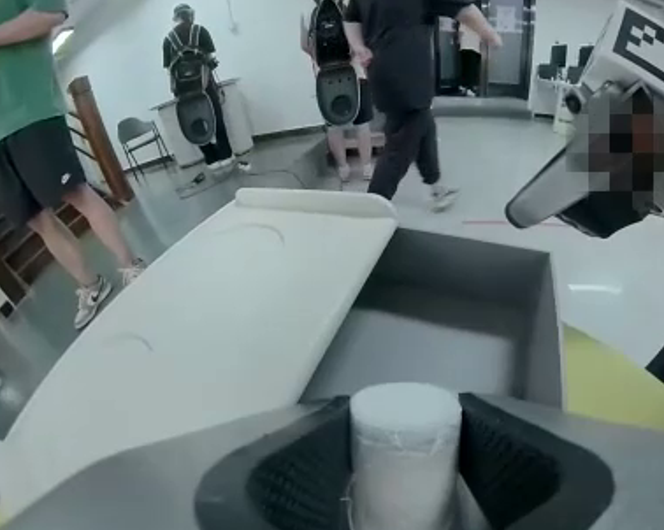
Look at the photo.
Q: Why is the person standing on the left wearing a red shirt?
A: The shirt on the person on the left is actually green, not red.
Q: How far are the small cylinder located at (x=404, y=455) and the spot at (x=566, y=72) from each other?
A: Best guess: 16.3 feet.
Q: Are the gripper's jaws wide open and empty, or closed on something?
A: The gripper is closed on something held between its jaws.
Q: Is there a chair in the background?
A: Yes, there is a chair in the background.
